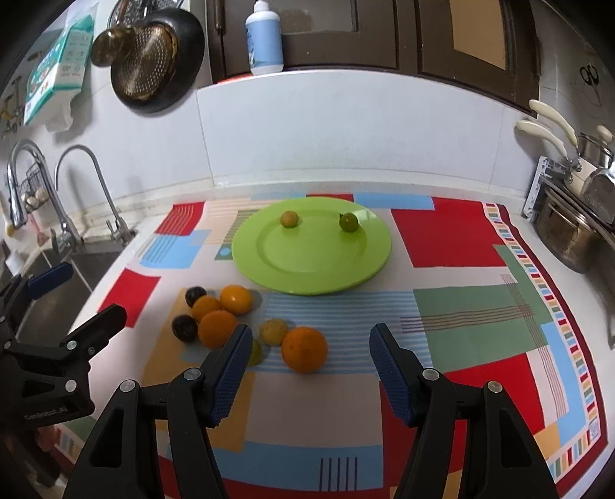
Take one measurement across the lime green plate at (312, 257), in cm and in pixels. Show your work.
Physical span ~ 21.3 cm
Edges: (232, 252), (390, 239)
Span in pixels = sqrt((390 - 232)**2 + (252 - 239)**2) = 159 px
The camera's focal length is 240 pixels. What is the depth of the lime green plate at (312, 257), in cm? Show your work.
Depth = focal length * physical span / span in pixels = 240 * 21.3 / 159 = 32.2 cm
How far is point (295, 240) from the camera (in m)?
0.34
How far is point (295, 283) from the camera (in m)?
0.26
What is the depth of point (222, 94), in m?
0.31
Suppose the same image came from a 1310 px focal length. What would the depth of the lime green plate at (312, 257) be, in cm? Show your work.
Depth = focal length * physical span / span in pixels = 1310 * 21.3 / 159 = 175.5 cm
